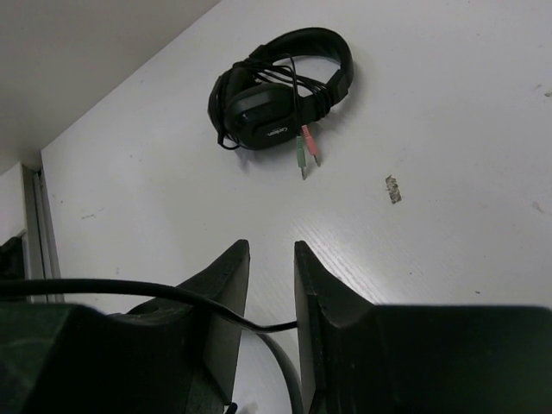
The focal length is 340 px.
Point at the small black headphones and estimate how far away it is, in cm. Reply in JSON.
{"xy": [263, 116], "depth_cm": 35.9}
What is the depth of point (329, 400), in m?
0.062
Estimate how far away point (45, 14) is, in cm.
53.3
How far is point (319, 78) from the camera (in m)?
0.432
